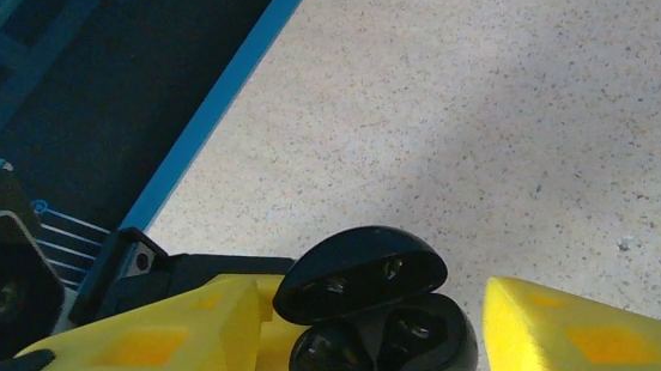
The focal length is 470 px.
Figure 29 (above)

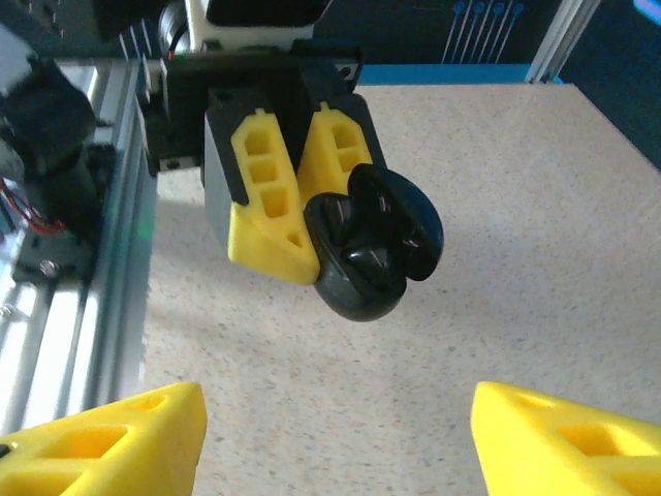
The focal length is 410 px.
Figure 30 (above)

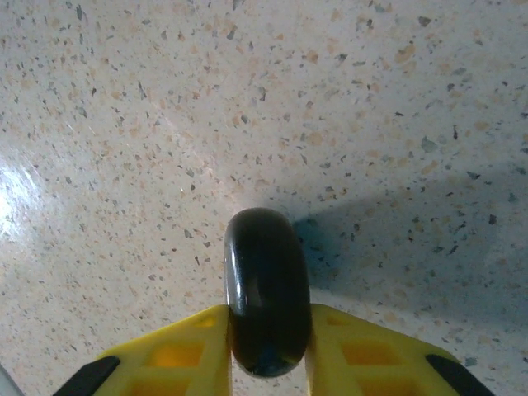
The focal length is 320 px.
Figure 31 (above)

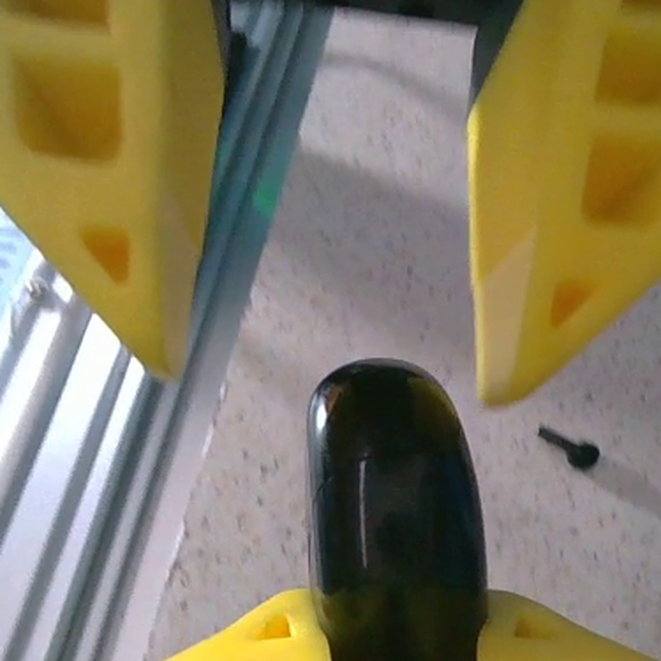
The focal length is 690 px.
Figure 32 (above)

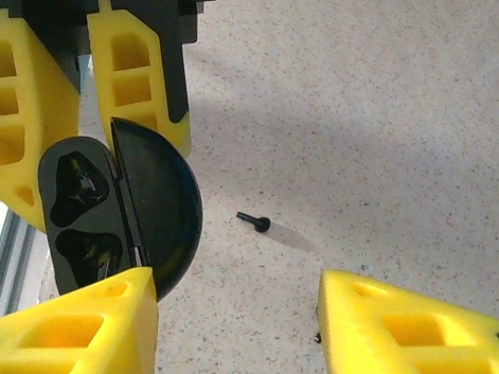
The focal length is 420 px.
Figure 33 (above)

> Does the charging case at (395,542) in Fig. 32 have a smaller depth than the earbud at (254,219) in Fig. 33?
Yes.
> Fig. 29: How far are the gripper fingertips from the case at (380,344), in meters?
0.030m.
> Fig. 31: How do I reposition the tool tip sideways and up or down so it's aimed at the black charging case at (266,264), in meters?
Left: 0.001m and up: 0.022m.
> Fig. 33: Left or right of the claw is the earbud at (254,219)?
Right.
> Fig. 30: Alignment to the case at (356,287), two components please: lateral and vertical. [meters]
Right: 0.007m and up: 0.001m.
